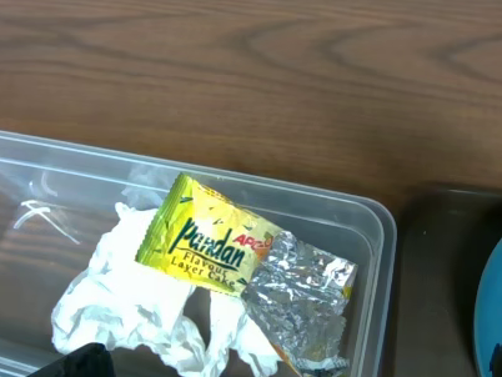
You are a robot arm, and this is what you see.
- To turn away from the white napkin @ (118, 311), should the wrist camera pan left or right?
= right
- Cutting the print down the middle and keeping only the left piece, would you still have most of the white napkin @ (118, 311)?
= yes
